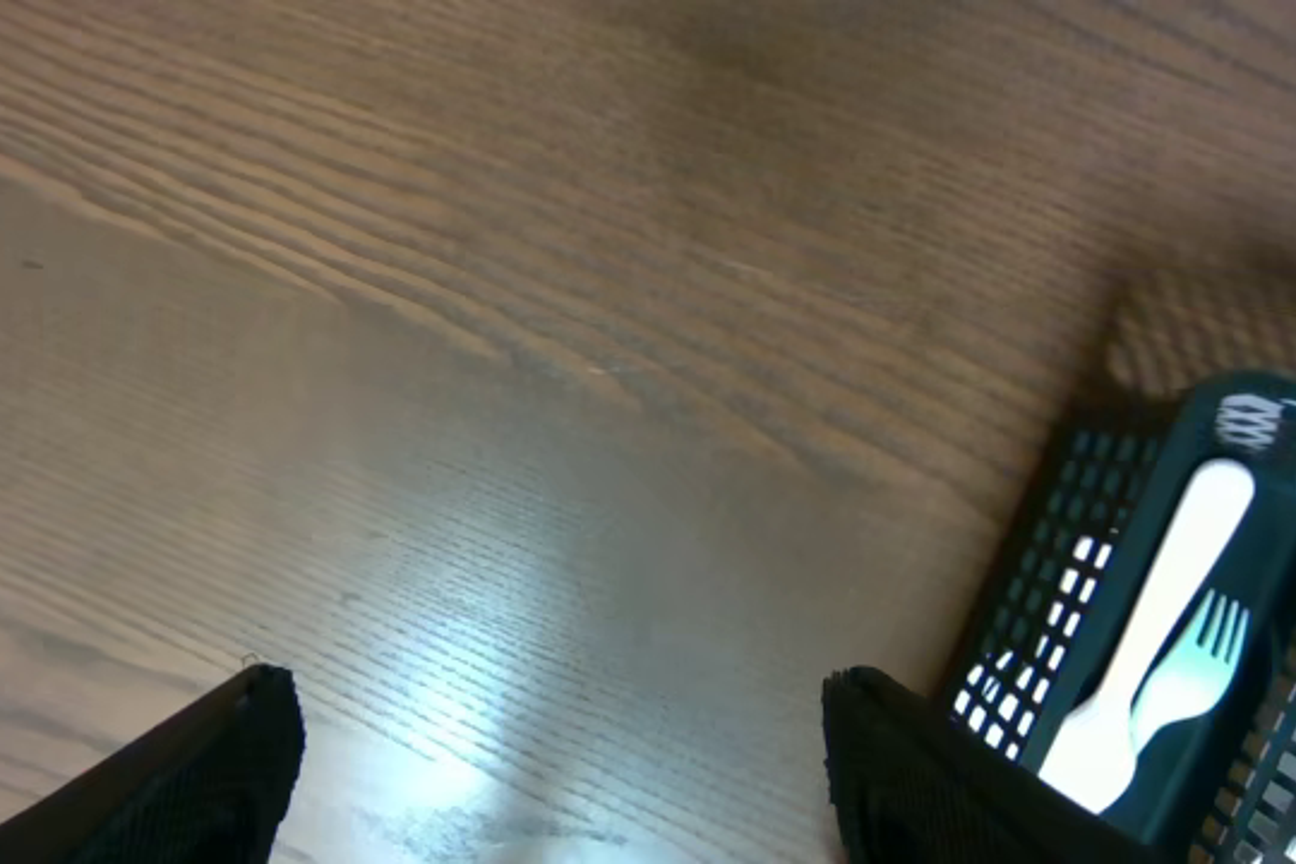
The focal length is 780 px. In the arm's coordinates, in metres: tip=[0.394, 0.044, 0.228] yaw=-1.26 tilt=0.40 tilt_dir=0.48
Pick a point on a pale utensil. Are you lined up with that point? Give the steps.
Pale utensil: pixel (1191, 680)
Going straight down, the gripper lands at: (584, 475)
Error right in the image ≈ 0.245 m
Error up in the image ≈ -0.077 m
Image right, in the arm's axes = (cos(yaw), sin(yaw)) = (cos(-1.26), sin(-1.26)) = (0.306, -0.952)
Image up, in the arm's axes = (-sin(yaw), cos(yaw)) = (0.952, 0.306)
Move = error right × image right + error up × image up = 0.245 × (0.306, -0.952) + (-0.077) × (0.952, 0.306) = (0.002, -0.257) m
New position = tip + move = (0.394, 0.044) + (0.002, -0.257) = (0.396, -0.213) m
Length of the move = √(0.002² + (-0.257)²) = 0.257 m
Lined up (within 0.02 m)? 0.257 ≥ 0.02, so no
